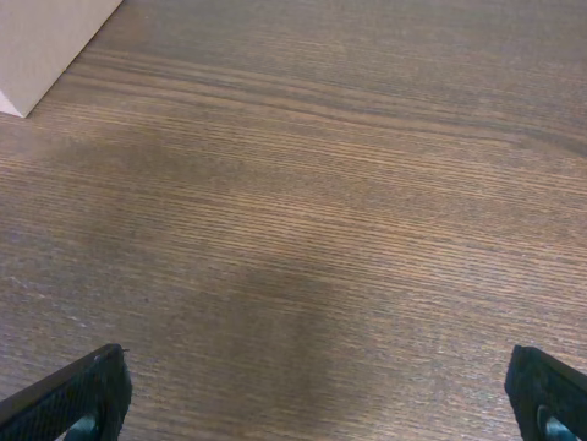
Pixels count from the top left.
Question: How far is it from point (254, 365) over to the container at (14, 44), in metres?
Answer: 0.223 m

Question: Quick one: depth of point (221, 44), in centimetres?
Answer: 28.1 cm

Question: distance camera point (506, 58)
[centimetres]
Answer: 26.9 cm

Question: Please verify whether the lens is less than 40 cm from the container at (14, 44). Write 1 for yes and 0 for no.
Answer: 1

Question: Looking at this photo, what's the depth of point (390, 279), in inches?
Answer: 7.6 in

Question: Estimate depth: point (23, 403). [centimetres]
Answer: 6.8 cm

